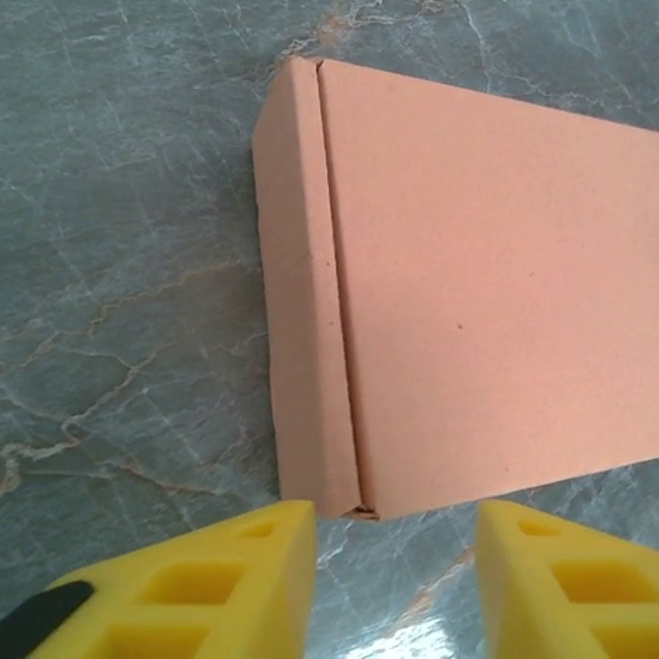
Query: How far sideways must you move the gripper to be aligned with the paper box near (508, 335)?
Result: I'd say 0.027 metres right.
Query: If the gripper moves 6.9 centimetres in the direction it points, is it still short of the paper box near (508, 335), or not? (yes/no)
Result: no
